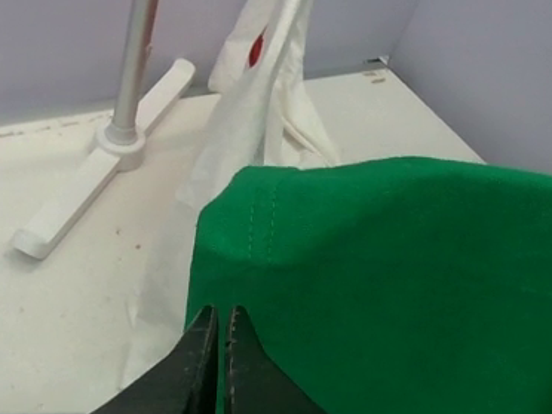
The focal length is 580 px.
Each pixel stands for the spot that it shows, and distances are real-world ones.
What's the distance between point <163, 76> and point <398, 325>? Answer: around 64.2 centimeters
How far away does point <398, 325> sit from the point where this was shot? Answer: around 18.9 centimeters
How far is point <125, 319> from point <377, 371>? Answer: around 36.0 centimeters
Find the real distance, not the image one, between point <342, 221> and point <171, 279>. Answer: around 27.6 centimeters
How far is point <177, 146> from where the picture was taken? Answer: around 69.5 centimeters
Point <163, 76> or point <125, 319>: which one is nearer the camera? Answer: point <125, 319>
